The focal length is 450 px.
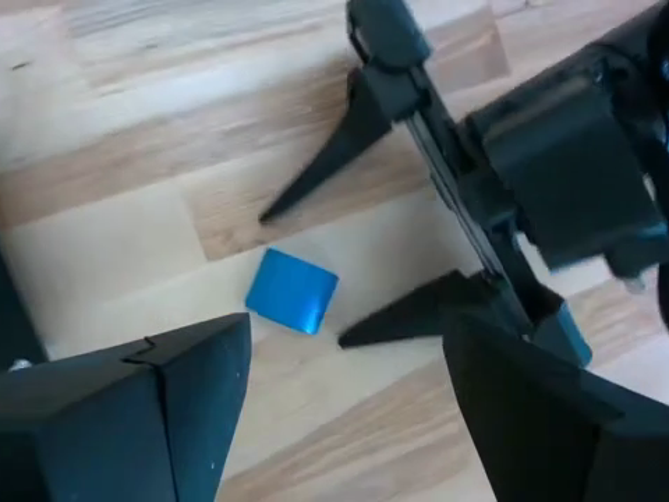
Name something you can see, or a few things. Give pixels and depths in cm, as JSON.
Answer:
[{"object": "small blue block", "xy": [291, 290], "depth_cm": 20.9}]

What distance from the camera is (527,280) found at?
7.76 inches

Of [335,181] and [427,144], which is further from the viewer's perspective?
[335,181]

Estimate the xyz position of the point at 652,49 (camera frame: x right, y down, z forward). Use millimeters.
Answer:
(117, -74, 173)

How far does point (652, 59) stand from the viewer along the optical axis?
0.172 meters

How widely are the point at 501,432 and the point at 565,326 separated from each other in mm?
128

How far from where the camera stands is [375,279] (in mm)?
237

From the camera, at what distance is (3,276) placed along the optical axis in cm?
16.9

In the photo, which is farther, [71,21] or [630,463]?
[71,21]

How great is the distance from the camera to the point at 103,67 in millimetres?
198

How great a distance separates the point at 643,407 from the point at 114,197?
203 millimetres

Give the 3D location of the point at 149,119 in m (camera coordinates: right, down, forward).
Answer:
(-0.086, -0.061, 0.204)

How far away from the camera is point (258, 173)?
21.8cm

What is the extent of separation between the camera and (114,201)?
0.201m

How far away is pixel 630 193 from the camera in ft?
0.462

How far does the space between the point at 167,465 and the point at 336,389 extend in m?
0.181

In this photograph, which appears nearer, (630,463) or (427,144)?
(630,463)

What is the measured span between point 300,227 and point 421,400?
0.115 m
